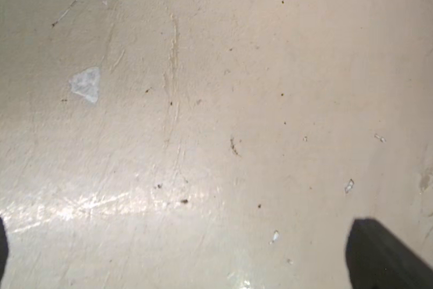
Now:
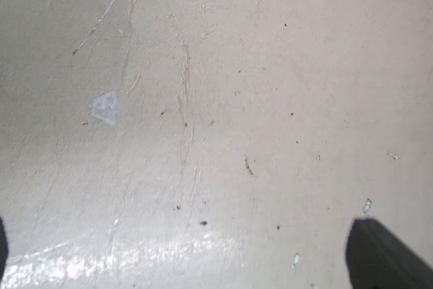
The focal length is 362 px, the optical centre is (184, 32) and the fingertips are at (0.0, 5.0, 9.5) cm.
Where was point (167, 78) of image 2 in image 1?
[154, 55]
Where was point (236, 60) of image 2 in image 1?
[228, 37]
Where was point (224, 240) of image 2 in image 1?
[204, 218]
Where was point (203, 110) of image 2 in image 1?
[190, 89]
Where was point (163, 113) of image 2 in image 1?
[148, 91]
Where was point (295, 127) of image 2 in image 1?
[284, 108]
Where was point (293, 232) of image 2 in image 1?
[274, 210]
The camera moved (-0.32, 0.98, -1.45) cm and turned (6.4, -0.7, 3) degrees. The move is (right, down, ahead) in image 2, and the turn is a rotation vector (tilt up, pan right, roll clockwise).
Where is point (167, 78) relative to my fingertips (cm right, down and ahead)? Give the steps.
Match in image 1: (154, 55)
Lens distortion: small, but non-square pixels can throw off triangulation
Depth ≈ 21.8 cm
Right of the camera ≈ -1.0 cm
Down from the camera ≈ 2.6 cm
Offset = (right, down, depth) - fingertips = (-1.0, 2.6, 21.8) - (0.0, 5.0, 9.5) = (-1.0, -2.4, 12.3) cm
Between the fingers? no
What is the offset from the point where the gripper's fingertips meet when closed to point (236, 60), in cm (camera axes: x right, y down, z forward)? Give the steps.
Match in image 1: (228, 37)
Lens distortion: small, but non-square pixels can throw off triangulation
Depth ≈ 24.2 cm
Right of the camera ≈ 3.5 cm
Down from the camera ≈ 1.7 cm
Offset = (right, down, depth) - fingertips = (3.5, 1.7, 24.2) - (0.0, 5.0, 9.5) = (3.5, -3.3, 14.7) cm
Between the fingers? no
